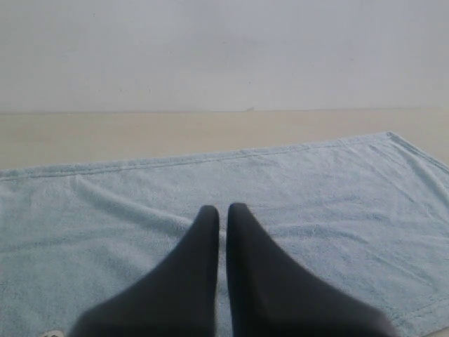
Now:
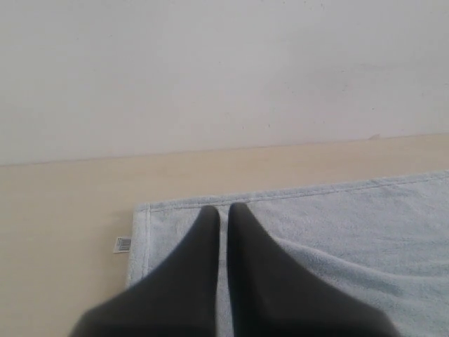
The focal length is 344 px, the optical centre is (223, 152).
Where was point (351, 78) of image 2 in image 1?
[231, 50]
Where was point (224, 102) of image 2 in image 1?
[99, 60]
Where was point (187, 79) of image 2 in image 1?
[53, 28]
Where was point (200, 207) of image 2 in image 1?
[63, 176]
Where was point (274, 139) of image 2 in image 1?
[154, 105]
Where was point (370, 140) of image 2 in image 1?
[245, 112]
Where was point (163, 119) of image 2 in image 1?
[22, 72]
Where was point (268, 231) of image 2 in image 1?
[136, 200]
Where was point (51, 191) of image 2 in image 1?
out of view
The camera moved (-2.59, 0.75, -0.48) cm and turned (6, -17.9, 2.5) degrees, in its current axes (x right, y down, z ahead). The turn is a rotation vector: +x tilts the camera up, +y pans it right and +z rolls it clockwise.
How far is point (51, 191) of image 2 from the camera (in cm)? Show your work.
In image 1: out of view, so can't triangulate
Estimated depth ~ 58.7 cm
